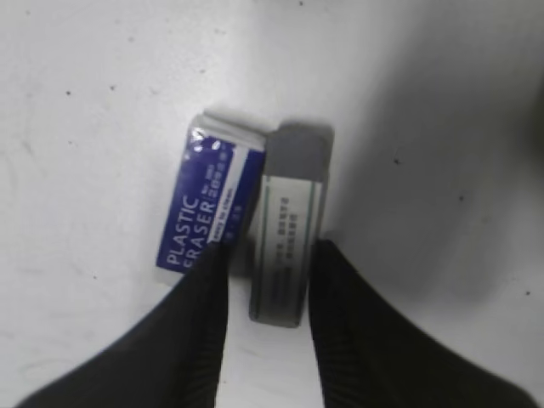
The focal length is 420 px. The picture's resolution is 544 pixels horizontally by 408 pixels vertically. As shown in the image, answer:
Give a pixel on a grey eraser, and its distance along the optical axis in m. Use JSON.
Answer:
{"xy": [287, 235], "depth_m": 0.104}

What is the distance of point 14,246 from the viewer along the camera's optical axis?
0.389 feet

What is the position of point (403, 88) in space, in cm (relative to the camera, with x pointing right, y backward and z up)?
(2.9, -9.4, 2.2)

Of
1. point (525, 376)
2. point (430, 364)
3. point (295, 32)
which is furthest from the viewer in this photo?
point (525, 376)

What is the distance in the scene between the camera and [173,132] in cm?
10.3

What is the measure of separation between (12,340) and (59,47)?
0.093 meters

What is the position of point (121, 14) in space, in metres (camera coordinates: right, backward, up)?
(-0.034, -0.093, 0.039)

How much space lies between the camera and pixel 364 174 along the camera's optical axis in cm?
10.2

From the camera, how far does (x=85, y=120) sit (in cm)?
10.3

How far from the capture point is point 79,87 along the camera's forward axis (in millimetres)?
100

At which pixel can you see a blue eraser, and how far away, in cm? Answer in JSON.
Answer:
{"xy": [209, 209], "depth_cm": 10.7}

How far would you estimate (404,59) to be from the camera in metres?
0.092

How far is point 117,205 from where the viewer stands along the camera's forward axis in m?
0.111

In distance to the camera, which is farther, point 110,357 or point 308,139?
point 308,139

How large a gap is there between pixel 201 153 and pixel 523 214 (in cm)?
8.0

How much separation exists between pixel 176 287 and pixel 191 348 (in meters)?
0.023

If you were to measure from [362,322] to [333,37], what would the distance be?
2.35 inches

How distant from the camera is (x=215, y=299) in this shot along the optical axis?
97 millimetres

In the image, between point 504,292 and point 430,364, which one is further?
point 504,292
